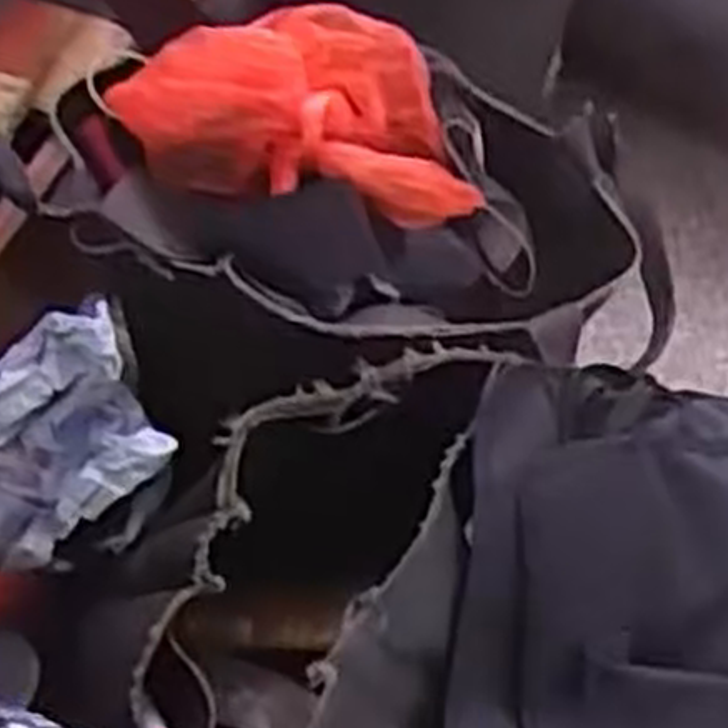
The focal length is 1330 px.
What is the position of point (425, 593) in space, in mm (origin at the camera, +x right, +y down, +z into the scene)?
(31, 115, 658)

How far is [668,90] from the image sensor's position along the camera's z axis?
1058 millimetres

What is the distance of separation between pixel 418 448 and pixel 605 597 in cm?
12.3

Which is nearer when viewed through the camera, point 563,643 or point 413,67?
point 563,643

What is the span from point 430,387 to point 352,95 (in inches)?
7.84

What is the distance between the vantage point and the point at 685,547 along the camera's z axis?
68.4 cm

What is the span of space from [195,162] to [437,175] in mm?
139

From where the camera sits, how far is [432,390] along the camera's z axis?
0.689 meters

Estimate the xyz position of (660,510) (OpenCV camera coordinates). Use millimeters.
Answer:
(153, 75, 676)

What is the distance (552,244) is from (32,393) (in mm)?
320

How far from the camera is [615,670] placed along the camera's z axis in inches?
26.31

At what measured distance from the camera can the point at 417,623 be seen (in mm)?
655

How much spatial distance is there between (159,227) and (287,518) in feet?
0.607

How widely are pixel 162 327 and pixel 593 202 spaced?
26.4cm

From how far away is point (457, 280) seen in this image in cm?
86.6

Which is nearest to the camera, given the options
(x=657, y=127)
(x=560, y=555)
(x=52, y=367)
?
(x=560, y=555)

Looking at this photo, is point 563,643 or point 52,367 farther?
point 52,367

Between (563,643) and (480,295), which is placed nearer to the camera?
(563,643)

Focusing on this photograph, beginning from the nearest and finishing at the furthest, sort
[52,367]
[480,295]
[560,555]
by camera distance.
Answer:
[560,555] → [52,367] → [480,295]

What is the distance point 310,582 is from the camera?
2.492 ft

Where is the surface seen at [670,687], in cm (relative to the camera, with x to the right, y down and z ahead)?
(16.0, 16.9, 67.7)

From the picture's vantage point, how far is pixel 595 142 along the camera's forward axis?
0.812 meters

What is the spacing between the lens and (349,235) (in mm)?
771
